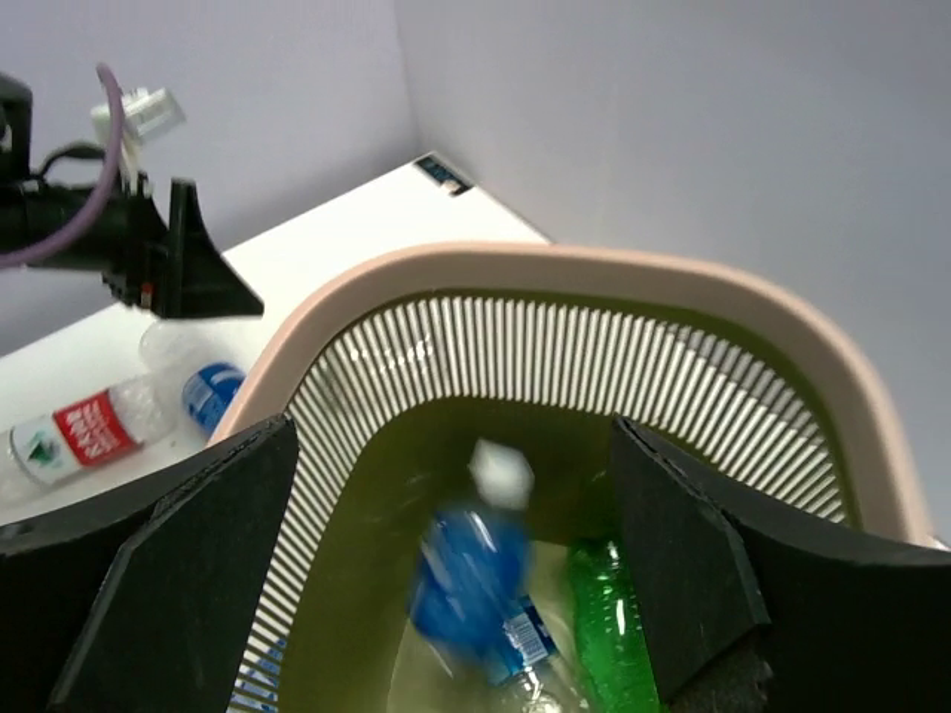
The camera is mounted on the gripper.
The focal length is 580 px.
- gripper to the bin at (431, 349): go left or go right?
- left
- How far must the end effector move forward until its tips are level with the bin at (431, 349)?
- ~12.9 centimetres
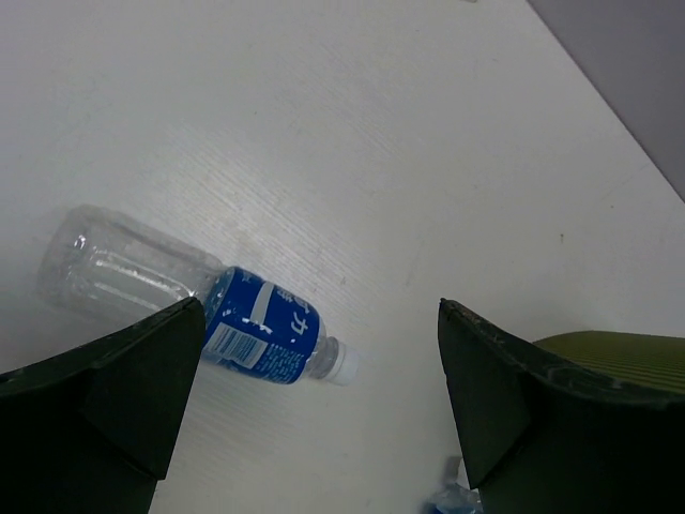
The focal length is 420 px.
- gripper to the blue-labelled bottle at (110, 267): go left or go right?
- left
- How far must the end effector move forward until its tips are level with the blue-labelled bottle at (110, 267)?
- ~9.3 centimetres
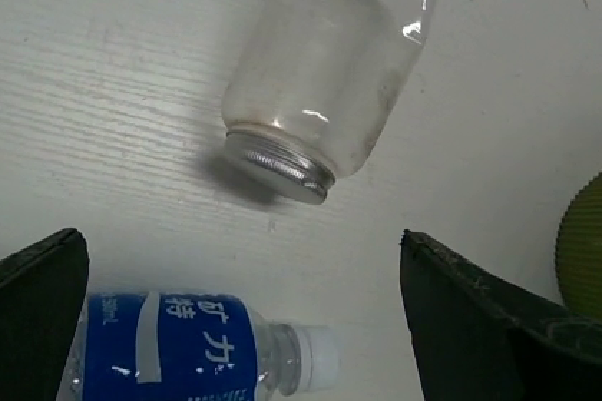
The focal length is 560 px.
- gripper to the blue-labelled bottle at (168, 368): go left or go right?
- left
